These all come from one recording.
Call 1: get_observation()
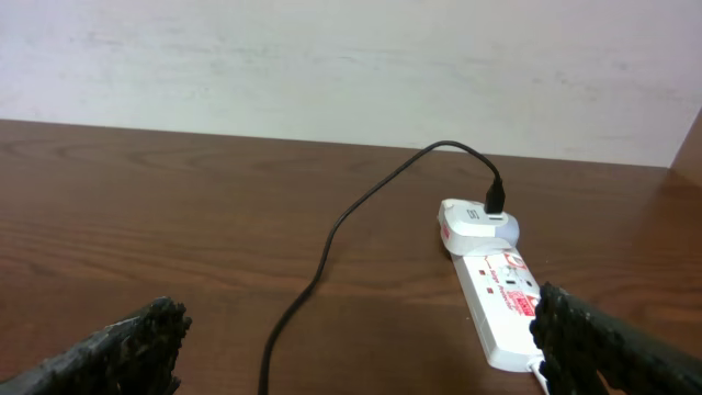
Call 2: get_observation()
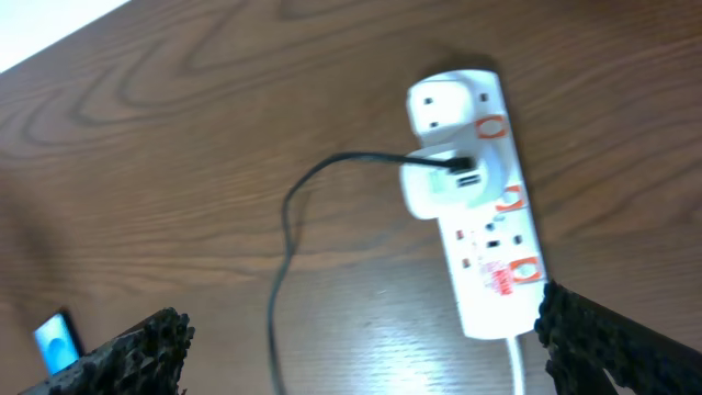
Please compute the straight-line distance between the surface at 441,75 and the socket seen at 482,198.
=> 0.102 metres
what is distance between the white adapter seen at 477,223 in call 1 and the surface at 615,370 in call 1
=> 0.275 metres
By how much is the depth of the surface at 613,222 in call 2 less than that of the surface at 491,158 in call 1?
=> 0.333 metres
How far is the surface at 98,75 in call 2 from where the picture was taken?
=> 0.452 metres
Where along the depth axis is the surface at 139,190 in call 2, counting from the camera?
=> 0.434 metres
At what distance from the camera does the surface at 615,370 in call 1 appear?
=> 0.067 metres
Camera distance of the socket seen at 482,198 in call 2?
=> 0.239 metres
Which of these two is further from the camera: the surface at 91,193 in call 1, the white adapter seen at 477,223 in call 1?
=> The surface at 91,193 in call 1
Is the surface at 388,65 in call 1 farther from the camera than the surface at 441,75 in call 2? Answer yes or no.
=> Yes
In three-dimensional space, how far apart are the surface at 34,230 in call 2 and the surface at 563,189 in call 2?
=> 0.670 metres
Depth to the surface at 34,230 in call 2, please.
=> 0.513 metres
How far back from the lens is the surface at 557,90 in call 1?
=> 0.566 metres
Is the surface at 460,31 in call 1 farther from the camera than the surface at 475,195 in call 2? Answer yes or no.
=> Yes
